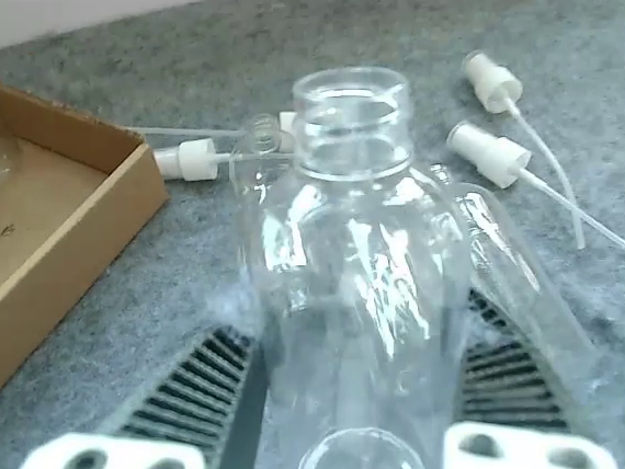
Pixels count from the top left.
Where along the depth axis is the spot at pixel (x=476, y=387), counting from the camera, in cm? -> The spot at pixel (x=476, y=387) sits about 9.5 cm away.
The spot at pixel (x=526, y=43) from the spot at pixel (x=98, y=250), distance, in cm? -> It's about 31.0 cm.
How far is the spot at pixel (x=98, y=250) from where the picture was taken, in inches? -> I'd say 9.3 in.
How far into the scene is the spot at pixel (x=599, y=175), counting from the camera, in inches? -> Estimated at 10.7 in.
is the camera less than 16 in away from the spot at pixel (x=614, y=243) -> Yes
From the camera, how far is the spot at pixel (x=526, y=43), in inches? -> The camera is 13.7 in from the spot at pixel (x=526, y=43).
